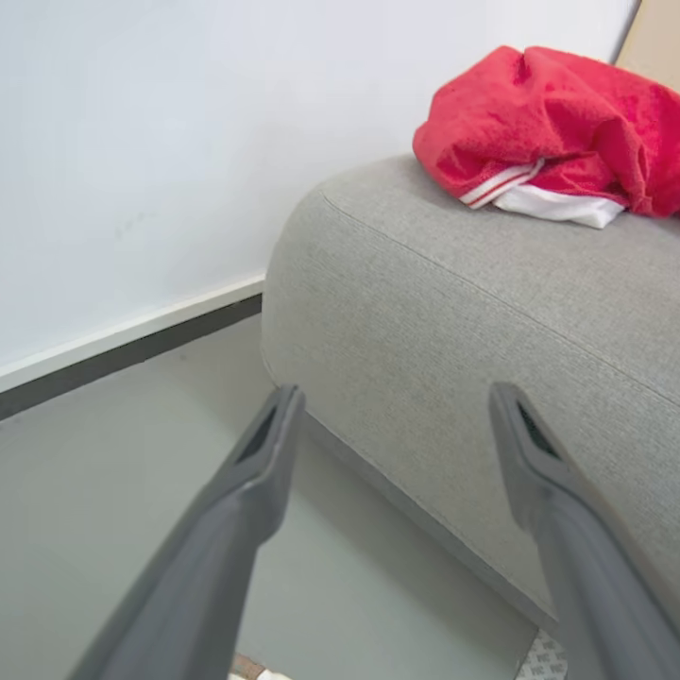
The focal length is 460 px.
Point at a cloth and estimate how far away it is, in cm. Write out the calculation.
Location: (548, 121)
Edges: (580, 220), (601, 62)
Span in pixels = √((601 − 580)² + (220 − 62)²) = 159 px
True span ≈ 13.7 cm
Distance = focal length × true span / span in pixels = 460 × 13.7 / 159 = 39.6 cm
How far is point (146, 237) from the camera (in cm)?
57.3
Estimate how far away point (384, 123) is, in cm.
79.2
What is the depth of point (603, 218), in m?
0.398
